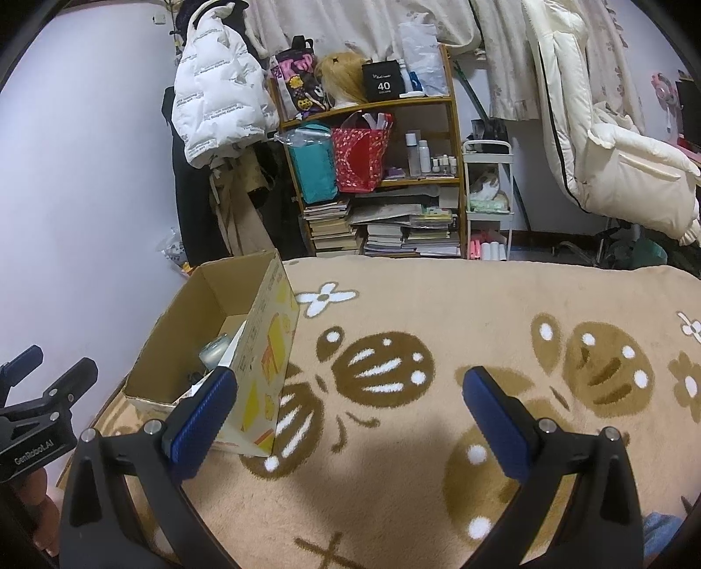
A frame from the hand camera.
### Compute the norm of the vector from pixel 490,265 to pixel 544,199. Report lengths in cm. Just the number.
103.5

### What is the distance between pixel 451,200 and pixel 472,433, measured point to point in cm? Just the number.
102.4

### depth check: pixel 438,405 beyond pixel 472,433? True or false?
True.

